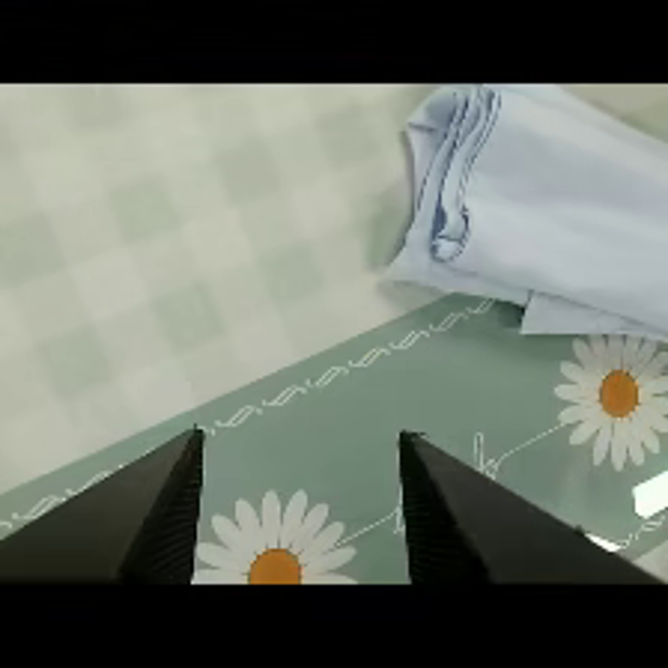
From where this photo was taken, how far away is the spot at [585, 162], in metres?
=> The camera is separated from the spot at [585, 162] by 0.512 m.
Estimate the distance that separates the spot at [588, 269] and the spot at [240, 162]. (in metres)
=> Between the spot at [588, 269] and the spot at [240, 162], the distance is 0.261 m.
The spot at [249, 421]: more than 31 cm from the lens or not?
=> yes
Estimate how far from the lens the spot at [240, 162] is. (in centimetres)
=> In camera coordinates, the spot at [240, 162] has a depth of 49.0 cm.
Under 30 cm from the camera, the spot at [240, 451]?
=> no
